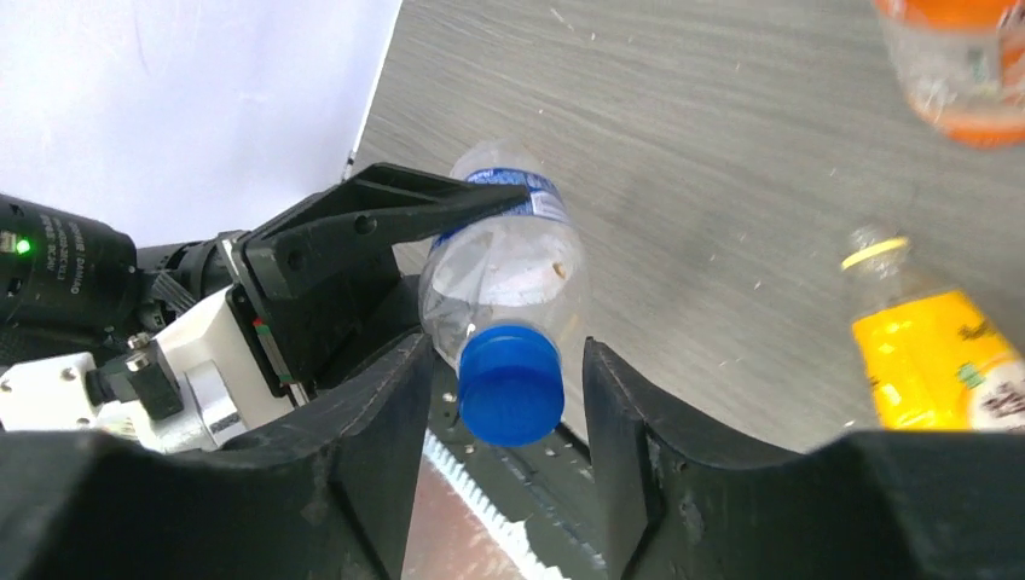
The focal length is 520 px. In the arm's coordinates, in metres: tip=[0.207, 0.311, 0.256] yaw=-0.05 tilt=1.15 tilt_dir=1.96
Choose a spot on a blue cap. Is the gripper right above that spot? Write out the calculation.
Blue cap: pixel (510, 371)
Going straight down, the gripper lands at: (504, 350)
Gap right in the image ≈ 0.010 m
Gap up in the image ≈ -0.004 m
Image right, in the arm's axes = (cos(yaw), sin(yaw)) = (cos(-0.05), sin(-0.05)) = (0.999, -0.050)
Image up, in the arm's axes = (-sin(yaw), cos(yaw)) = (0.050, 0.999)
Move = gap right × image right + gap up × image up = 0.010 × (0.999, -0.050) + (-0.004) × (0.050, 0.999) = (0.010, -0.004) m
Target = tip + move = (0.207, 0.311) + (0.010, -0.004) = (0.217, 0.307) m
Length of the move = √(0.010² + (-0.004)²) = 0.011 m
Lined up (within 0.02 m)? 0.011 < 0.02, so yes
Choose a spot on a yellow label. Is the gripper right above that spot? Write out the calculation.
Yellow label: pixel (944, 369)
Going straight down, the gripper lands at: (504, 350)
Gap right in the image ≈ 0.087 m
Gap up in the image ≈ -0.009 m
Image right, in the arm's axes = (cos(yaw), sin(yaw)) = (cos(-0.05), sin(-0.05)) = (0.999, -0.050)
Image up, in the arm's axes = (-sin(yaw), cos(yaw)) = (0.050, 0.999)
Move = gap right × image right + gap up × image up = 0.087 × (0.999, -0.050) + (-0.009) × (0.050, 0.999) = (0.086, -0.013) m
Target = tip + move = (0.207, 0.311) + (0.086, -0.013) = (0.293, 0.298) m
Length of the move = √(0.086² + (-0.013)²) = 0.087 m
Lined up (within 0.02 m)? 0.087 ≥ 0.02, so no
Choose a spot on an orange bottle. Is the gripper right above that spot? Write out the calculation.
Orange bottle: pixel (955, 39)
Going straight down, the gripper lands at: (504, 350)
Gap right in the image ≈ 0.100 m
Gap up in the image ≈ 0.101 m
Image right, in the arm's axes = (cos(yaw), sin(yaw)) = (cos(-0.05), sin(-0.05)) = (0.999, -0.050)
Image up, in the arm's axes = (-sin(yaw), cos(yaw)) = (0.050, 0.999)
Move = gap right × image right + gap up × image up = 0.100 × (0.999, -0.050) + 0.101 × (0.050, 0.999) = (0.105, 0.096) m
Target = tip + move = (0.207, 0.311) + (0.105, 0.096) = (0.312, 0.407) m
Length of the move = √(0.105² + 0.096²) = 0.142 m
Lined up (within 0.02 m)? 0.142 ≥ 0.02, so no
